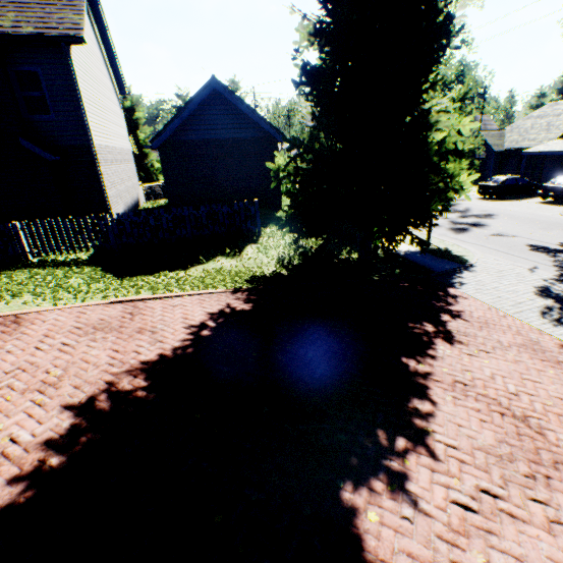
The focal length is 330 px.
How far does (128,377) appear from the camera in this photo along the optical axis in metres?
5.55

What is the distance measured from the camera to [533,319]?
26.7 ft

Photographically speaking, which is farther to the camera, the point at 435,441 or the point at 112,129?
the point at 112,129

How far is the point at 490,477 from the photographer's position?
383 centimetres

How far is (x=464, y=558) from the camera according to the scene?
3003 mm

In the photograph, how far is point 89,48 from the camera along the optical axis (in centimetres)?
1529

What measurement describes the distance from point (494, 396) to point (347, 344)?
8.81 ft

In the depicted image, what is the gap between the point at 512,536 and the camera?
10.5 ft

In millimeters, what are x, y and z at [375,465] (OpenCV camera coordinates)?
(1168, 2290, 3956)

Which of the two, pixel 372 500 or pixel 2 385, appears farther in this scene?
pixel 2 385

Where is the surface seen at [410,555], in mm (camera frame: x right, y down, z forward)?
(1243, 2626, 3021)

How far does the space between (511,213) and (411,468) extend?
21722 mm

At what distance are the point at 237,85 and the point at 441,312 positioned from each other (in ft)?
123

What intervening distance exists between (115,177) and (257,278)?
10.2 m

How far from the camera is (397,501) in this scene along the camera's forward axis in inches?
139

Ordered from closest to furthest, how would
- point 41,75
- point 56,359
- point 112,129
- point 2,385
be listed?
1. point 2,385
2. point 56,359
3. point 41,75
4. point 112,129

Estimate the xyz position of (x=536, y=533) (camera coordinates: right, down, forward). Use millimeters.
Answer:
(2647, 2623, 3226)

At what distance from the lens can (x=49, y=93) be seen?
40.9ft

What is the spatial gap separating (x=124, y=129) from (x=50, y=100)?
9125 mm

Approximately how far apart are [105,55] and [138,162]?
64.1ft

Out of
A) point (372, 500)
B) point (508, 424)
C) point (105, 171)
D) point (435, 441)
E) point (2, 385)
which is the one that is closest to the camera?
point (372, 500)

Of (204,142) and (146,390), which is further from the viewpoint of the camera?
(204,142)

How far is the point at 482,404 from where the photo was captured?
5090 mm
